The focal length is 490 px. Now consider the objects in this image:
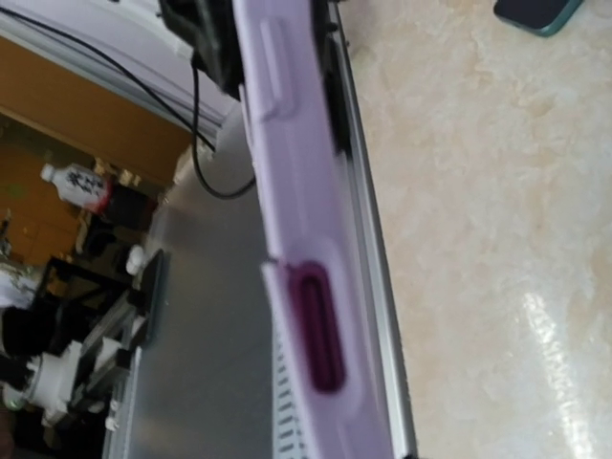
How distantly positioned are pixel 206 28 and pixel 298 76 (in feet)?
0.112

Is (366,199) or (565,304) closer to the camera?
(565,304)

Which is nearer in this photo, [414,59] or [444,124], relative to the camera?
[444,124]

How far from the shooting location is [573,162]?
0.794 feet

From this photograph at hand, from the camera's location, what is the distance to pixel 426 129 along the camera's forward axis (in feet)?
1.175

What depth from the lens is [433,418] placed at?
25.4cm

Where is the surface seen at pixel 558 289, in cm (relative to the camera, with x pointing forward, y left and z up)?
(22.3, -12.7, -2.9)

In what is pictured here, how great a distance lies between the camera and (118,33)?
669mm

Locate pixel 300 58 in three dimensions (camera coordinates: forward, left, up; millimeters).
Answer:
(74, 0, 27)

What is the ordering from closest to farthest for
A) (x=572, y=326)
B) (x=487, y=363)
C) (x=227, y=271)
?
1. (x=572, y=326)
2. (x=487, y=363)
3. (x=227, y=271)

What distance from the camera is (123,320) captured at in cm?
80.5

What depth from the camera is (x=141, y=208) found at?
950 mm

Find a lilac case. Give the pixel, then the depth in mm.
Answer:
(288, 191), 71 mm

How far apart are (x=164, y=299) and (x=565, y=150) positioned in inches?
22.89

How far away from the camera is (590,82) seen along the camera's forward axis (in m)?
0.249

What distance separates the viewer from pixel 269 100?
7.2cm

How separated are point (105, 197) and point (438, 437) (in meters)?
0.813

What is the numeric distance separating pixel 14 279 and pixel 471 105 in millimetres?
3297
